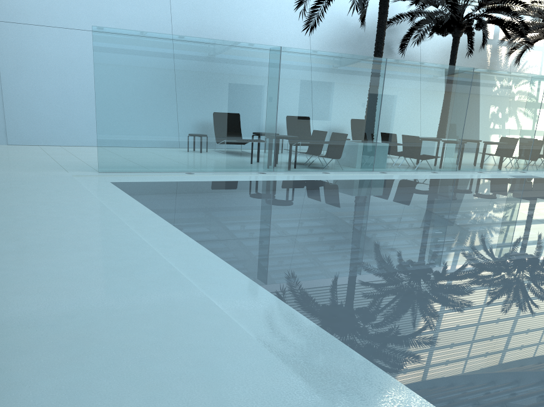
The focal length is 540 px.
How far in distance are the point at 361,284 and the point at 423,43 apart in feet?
64.7

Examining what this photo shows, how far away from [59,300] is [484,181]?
12.1m

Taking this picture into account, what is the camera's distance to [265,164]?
501 inches

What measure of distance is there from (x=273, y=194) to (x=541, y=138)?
34.7ft

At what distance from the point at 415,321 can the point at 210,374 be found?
1835 mm

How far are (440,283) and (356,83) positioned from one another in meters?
9.08

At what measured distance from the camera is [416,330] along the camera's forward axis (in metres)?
3.91

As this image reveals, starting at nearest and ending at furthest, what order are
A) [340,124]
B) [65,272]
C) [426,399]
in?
[426,399]
[65,272]
[340,124]

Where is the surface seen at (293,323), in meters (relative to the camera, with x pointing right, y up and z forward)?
(0.16, -0.87, 3.86)

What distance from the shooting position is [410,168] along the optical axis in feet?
48.2

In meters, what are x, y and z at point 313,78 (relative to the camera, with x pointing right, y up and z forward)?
(0.92, 2.75, 12.90)

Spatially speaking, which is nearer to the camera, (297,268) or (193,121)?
(297,268)

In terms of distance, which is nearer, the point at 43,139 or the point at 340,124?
the point at 340,124

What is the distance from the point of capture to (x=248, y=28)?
19.2m

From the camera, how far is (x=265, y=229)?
6.96 metres

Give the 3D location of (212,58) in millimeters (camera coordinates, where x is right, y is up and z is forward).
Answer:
(-1228, 2895, 11734)

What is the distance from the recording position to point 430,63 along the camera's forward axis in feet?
47.1

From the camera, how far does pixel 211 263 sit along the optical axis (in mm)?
5255

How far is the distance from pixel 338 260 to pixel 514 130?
12.5 meters

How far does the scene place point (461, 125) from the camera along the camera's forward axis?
1522 centimetres

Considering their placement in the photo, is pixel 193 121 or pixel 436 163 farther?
pixel 436 163

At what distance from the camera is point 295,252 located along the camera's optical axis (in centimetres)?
591

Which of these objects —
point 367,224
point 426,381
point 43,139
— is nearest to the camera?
point 426,381
